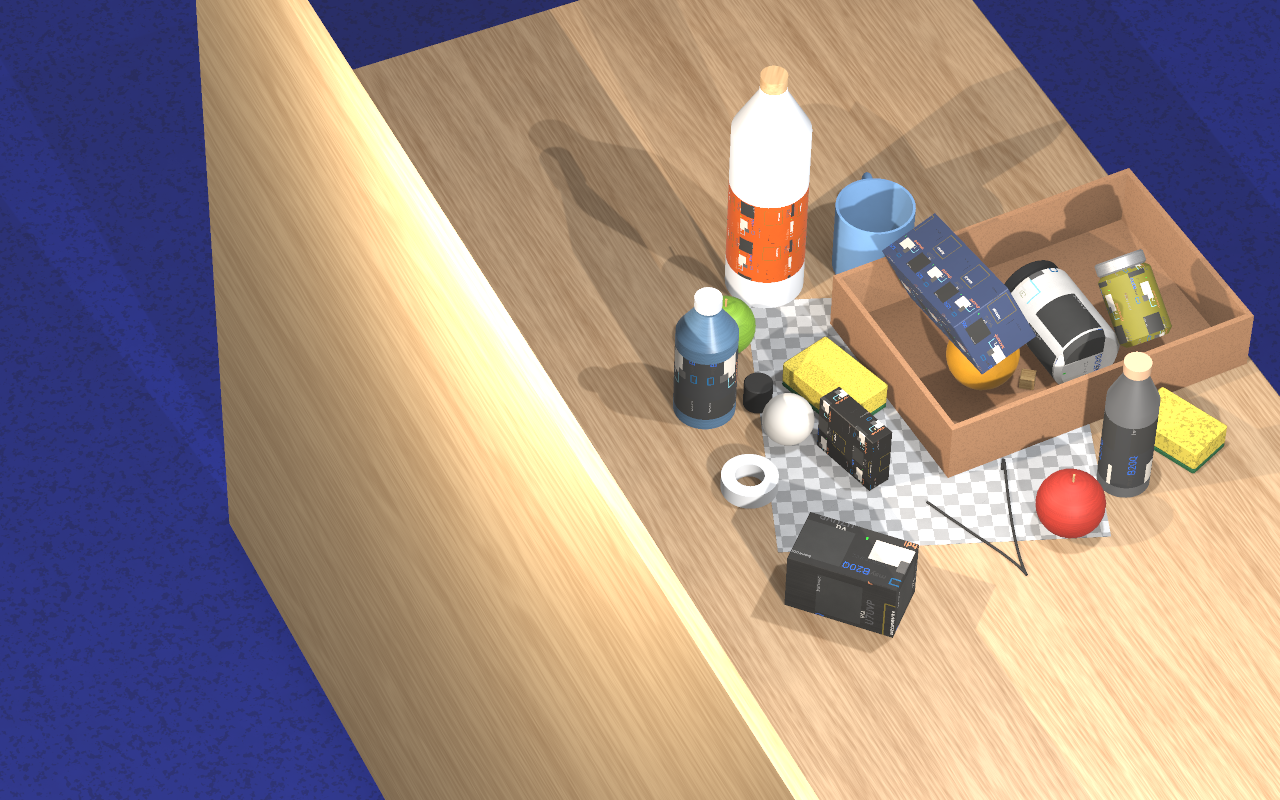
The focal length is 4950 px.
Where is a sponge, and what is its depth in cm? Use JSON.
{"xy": [1187, 432], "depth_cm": 533.3}
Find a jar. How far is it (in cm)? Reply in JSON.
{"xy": [1132, 299], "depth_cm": 534.7}
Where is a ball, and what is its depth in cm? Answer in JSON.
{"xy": [788, 419], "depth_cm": 531.4}
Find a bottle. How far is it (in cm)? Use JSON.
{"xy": [768, 195], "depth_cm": 537.1}
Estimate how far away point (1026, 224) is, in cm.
552.1
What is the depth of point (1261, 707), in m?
5.112
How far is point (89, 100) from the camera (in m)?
6.751
